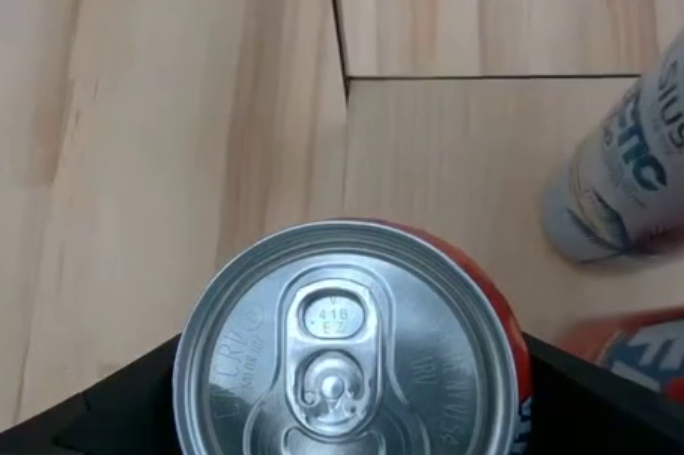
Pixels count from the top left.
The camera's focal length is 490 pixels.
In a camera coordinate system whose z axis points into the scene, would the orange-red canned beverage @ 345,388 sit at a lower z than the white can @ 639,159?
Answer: yes
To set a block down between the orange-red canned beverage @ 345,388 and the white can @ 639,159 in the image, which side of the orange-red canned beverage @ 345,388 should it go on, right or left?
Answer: right
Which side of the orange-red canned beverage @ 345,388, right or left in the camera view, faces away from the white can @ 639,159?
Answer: left
